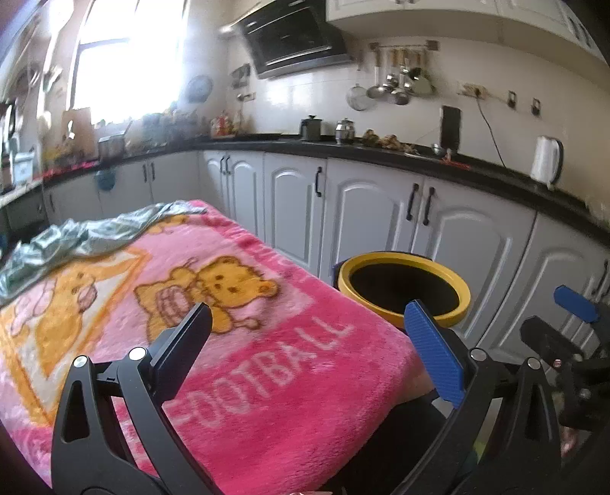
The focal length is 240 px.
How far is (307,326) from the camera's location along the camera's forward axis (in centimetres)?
27.9

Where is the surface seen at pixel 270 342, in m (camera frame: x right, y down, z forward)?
(-0.039, 0.116, 0.250)

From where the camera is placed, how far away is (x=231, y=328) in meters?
0.27

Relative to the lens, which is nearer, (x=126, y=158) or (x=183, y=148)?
(x=126, y=158)

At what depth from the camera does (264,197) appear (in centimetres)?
121.9

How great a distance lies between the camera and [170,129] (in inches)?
67.73

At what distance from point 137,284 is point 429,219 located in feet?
2.59

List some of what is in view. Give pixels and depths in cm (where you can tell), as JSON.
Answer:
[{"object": "green cloth", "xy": [76, 238]}, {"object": "yellow-rimmed bin", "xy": [404, 284], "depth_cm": 53.2}, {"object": "pink blanket", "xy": [244, 366], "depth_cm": 21.6}]

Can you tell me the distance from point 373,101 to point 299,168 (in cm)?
68.6

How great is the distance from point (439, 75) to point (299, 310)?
1.32 meters

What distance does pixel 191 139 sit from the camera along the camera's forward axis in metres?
1.75

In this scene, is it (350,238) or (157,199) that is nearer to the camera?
(350,238)

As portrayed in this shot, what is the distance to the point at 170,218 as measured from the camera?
0.58m

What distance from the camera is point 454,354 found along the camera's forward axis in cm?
6.5

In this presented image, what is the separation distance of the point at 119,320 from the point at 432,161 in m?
0.82

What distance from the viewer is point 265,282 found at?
1.159ft

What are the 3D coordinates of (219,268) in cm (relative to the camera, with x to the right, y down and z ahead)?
(-14.9, 4.6, 38.5)

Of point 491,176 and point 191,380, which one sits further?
point 491,176
